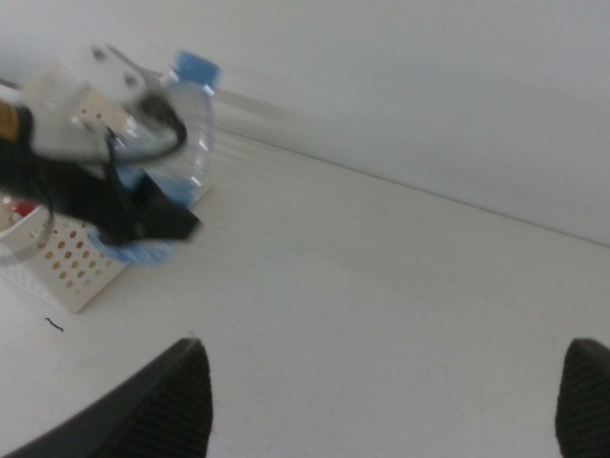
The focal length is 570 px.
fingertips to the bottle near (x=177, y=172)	33.5 centimeters
